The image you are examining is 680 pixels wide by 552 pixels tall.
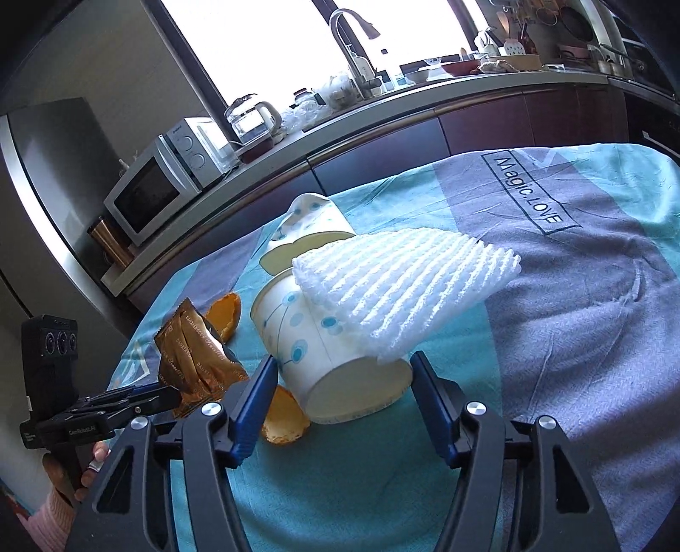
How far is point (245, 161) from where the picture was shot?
0.715 metres

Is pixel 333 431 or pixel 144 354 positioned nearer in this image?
pixel 333 431

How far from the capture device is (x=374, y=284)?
9.8 centimetres

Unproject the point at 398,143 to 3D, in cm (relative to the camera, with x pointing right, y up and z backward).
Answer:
(13.2, 35.4, -53.0)

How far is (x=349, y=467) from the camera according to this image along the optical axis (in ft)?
0.358

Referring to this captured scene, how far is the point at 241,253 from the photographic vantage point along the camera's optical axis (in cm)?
36.0

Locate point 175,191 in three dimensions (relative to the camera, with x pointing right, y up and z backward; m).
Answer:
(-0.526, 0.324, -0.657)

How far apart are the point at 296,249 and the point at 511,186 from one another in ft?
0.716

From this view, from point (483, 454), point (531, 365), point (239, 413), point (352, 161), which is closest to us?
point (483, 454)

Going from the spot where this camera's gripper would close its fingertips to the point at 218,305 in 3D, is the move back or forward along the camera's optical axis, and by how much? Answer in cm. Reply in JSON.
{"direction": "forward", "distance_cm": 9.4}

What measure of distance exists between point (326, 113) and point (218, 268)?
778 mm

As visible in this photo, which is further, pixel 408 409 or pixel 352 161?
pixel 352 161

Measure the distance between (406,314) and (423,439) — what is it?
0.215 feet

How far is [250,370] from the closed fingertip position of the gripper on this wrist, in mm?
97

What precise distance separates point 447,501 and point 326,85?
1.110m

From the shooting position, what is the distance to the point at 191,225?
0.568 meters

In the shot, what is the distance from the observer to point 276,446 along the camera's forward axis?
0.133m

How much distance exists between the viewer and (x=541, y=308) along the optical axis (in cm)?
11.6

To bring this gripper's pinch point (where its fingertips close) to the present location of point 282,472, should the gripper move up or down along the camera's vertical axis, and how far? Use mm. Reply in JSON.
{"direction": "down", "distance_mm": 64}

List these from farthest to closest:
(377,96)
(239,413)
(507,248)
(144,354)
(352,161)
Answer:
(377,96) → (352,161) → (144,354) → (507,248) → (239,413)

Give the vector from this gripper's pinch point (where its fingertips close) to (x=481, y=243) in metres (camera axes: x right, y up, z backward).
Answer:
(0.078, 0.065, -0.002)

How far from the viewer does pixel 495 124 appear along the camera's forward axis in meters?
0.505

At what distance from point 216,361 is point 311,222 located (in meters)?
0.147

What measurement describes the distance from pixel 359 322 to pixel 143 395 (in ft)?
0.597

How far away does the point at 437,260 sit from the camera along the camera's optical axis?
0.108m

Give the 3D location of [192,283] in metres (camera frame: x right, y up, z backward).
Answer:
(-0.251, 0.017, -0.387)

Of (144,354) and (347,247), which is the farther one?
(144,354)
